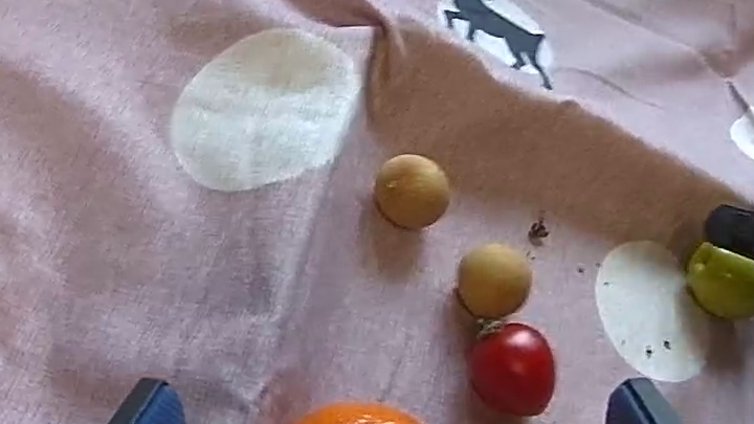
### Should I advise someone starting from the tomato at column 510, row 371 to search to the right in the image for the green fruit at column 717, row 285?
yes

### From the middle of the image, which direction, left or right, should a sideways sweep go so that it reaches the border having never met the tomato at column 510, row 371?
left

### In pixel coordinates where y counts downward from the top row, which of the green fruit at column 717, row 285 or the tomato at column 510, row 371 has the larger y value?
the tomato

